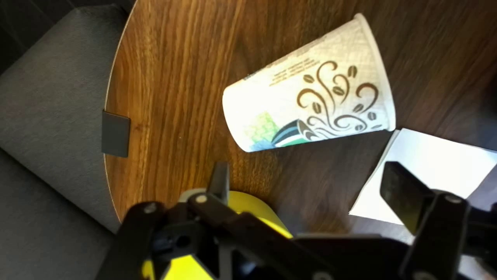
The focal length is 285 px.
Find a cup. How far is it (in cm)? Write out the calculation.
Position in the image: (310, 93)
Opposite edges: (225, 119), (385, 69)
Size in pixels = sqrt((385 - 225)**2 + (119 - 69)**2) = 168 px
True size ~ 11.4 cm
Depth = focal length * true size / size in pixels = 285 * 11.4 / 168 = 19.3 cm
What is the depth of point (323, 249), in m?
0.090
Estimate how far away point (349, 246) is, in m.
0.091
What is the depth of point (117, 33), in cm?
103.4
